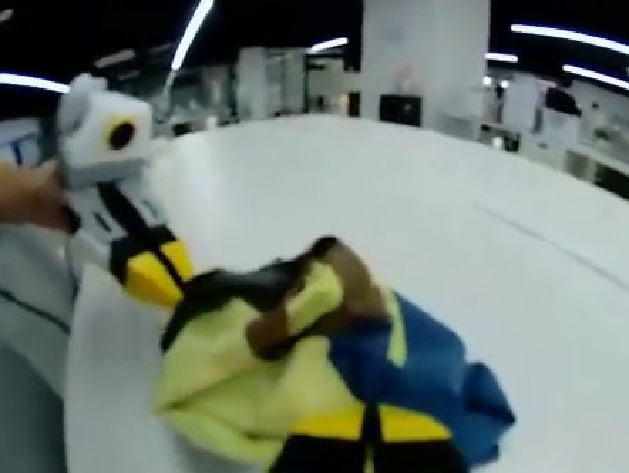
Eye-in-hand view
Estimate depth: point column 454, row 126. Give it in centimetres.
approx. 249.4 cm
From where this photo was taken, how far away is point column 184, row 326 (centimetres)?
approx. 14.4 cm
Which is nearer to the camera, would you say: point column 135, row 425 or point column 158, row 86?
point column 135, row 425
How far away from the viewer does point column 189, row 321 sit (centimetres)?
approx. 14.6 cm
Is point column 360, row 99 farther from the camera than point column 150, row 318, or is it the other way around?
point column 360, row 99
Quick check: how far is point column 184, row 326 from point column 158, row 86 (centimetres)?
approx. 599.3 cm
